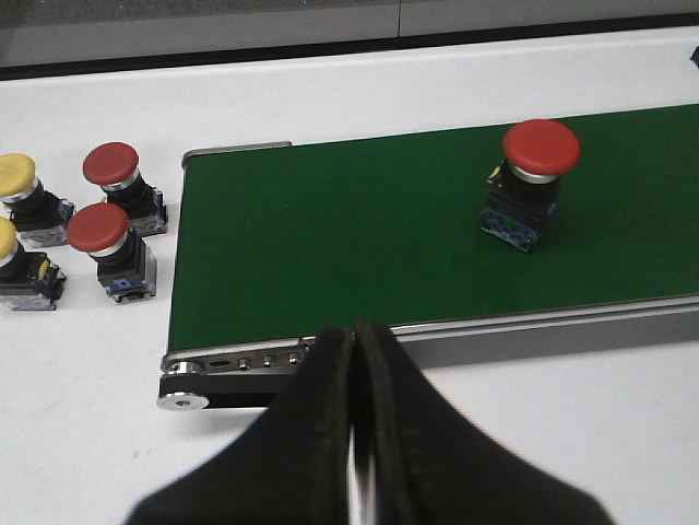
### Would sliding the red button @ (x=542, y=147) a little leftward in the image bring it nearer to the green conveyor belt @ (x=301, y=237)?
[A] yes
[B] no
[A] yes

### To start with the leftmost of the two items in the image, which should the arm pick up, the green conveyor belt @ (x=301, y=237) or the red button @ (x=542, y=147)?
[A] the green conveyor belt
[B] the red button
[A] the green conveyor belt

